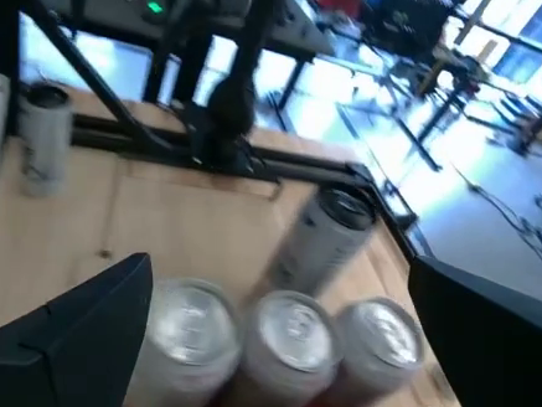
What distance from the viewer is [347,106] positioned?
360.2 cm

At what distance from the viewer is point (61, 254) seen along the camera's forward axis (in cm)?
51.6

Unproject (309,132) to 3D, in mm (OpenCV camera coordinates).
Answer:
(282, -527, 2979)

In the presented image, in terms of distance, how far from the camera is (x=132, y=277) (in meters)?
0.088

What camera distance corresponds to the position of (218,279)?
40.5 centimetres

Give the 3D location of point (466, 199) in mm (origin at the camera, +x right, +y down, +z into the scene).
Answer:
(1513, -34, 3164)

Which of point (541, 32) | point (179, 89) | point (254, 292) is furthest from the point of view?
point (541, 32)

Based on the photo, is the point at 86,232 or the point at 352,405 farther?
the point at 86,232

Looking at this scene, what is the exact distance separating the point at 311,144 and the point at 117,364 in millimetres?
935

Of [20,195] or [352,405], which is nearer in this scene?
[352,405]

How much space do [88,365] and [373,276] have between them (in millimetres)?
708

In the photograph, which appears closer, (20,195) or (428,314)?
(428,314)

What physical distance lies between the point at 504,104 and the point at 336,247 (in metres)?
5.556

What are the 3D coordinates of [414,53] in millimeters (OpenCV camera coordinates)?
(879, -915, 2481)

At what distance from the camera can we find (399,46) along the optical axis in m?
2.415

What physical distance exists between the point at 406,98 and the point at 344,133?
4.293 ft

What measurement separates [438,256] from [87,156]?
2253mm

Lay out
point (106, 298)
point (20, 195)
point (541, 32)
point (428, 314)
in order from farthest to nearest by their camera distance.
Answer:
point (541, 32), point (20, 195), point (428, 314), point (106, 298)

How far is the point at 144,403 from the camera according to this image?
0.227 meters

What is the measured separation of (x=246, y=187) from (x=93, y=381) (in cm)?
70.4

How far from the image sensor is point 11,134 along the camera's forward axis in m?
0.623

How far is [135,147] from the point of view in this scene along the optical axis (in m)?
0.709

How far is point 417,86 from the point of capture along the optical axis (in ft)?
12.915
